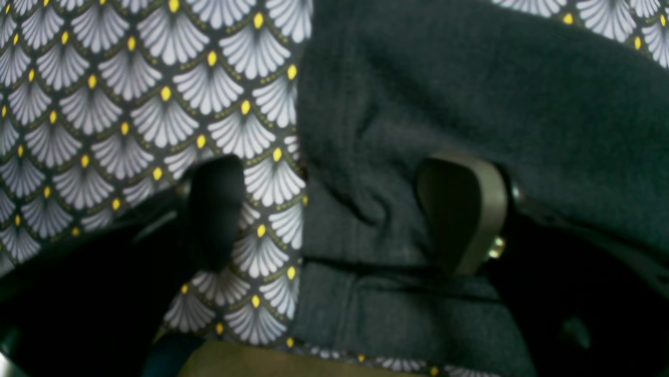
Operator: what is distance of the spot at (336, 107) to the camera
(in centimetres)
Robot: 13 cm, roughly.
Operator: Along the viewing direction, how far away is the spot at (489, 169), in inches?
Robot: Roughly 3 in from the viewpoint.
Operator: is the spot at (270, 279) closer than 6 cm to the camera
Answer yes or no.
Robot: No
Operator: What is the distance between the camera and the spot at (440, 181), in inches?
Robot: Its depth is about 4 in.
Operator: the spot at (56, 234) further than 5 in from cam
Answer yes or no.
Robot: Yes
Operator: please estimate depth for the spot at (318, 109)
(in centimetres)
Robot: 13 cm.
